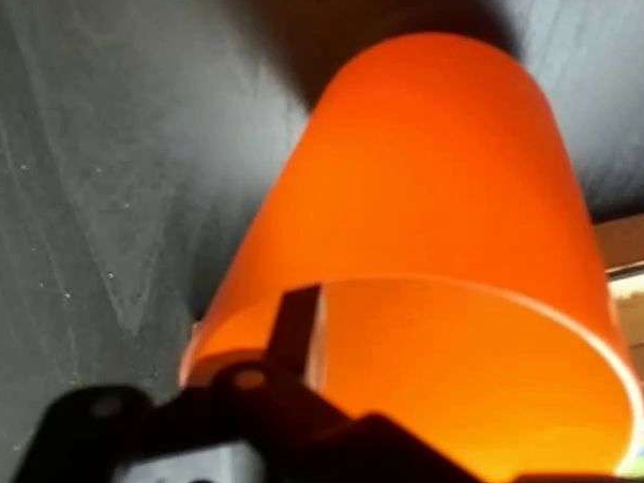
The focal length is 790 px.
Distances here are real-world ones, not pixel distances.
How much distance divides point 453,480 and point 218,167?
0.135m

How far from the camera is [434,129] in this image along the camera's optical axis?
14.6cm

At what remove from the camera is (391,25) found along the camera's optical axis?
0.586ft

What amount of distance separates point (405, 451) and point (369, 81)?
95 millimetres

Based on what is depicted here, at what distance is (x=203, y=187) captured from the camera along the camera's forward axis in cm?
21.2

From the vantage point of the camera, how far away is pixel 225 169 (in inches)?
8.20

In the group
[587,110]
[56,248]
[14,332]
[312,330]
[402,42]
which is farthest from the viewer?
[14,332]

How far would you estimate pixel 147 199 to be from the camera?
0.214 meters

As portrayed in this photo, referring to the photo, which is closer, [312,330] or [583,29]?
[312,330]

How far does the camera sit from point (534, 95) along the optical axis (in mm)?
174

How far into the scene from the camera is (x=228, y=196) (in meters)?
0.216

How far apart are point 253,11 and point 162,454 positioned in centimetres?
10.2

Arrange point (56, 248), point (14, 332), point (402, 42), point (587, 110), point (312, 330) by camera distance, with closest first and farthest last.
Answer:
point (312, 330)
point (402, 42)
point (587, 110)
point (56, 248)
point (14, 332)

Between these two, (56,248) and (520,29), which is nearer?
(520,29)

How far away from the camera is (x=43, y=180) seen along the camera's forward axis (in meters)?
0.206

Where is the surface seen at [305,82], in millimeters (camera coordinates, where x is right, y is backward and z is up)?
(-4, -189, 38)

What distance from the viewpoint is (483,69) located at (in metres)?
0.169

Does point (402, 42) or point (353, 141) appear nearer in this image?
point (353, 141)

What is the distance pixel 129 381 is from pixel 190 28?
0.144 m

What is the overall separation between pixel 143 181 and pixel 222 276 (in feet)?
0.143

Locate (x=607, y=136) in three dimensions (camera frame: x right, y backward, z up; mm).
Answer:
(78, -208, 29)

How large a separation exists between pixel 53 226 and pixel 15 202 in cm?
1.2

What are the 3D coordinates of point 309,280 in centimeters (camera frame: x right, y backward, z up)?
(-0.2, -12.4, -0.6)
